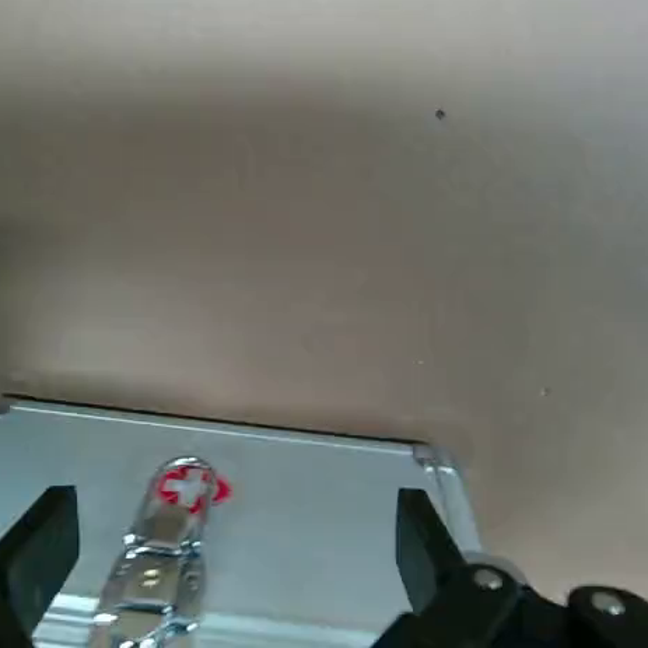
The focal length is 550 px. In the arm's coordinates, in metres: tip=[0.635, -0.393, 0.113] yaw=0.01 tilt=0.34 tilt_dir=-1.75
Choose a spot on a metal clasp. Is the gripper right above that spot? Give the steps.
Metal clasp: pixel (150, 599)
Spot straight below the gripper: (271, 322)
Offset right in the image ≈ -0.031 m
Offset up in the image ≈ -0.045 m
Image right, in the arm's axes = (cos(yaw), sin(yaw)) = (cos(0.01), sin(0.01)) = (1.000, 0.010)
Image up, in the arm's axes = (-sin(yaw), cos(yaw)) = (-0.010, 1.000)
Move = offset right × image right + offset up × image up = -0.031 × (1.000, 0.010) + (-0.045) × (-0.010, 1.000) = (-0.031, -0.045) m
New position = tip + move = (0.635, -0.393) + (-0.031, -0.045) = (0.604, -0.438) m
Length of the move = √((-0.031)² + (-0.045)²) = 0.055 m
Lined up (within 0.02 m)? 0.055 ≥ 0.02, so no
